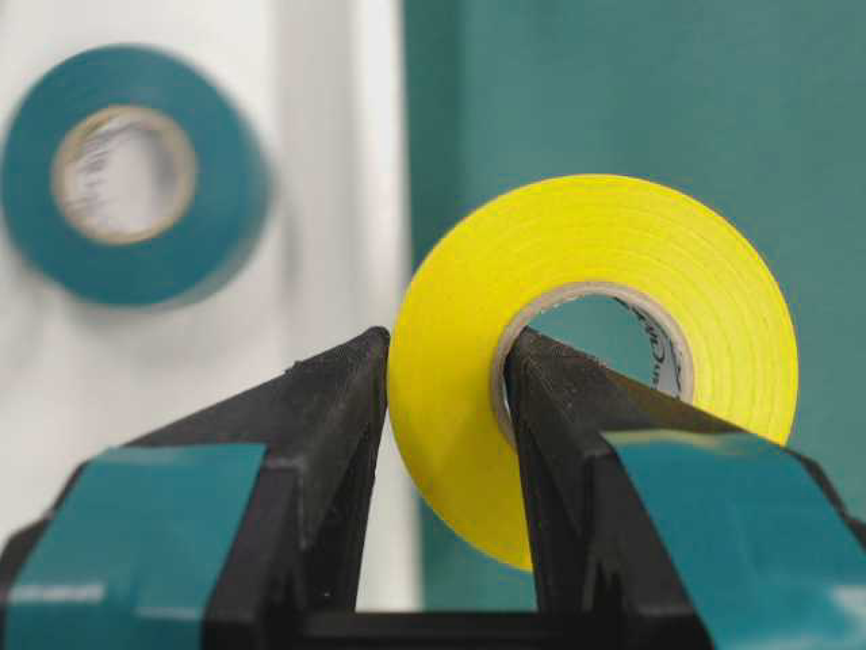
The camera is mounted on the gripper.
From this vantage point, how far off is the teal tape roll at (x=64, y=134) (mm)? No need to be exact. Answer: 233 mm.
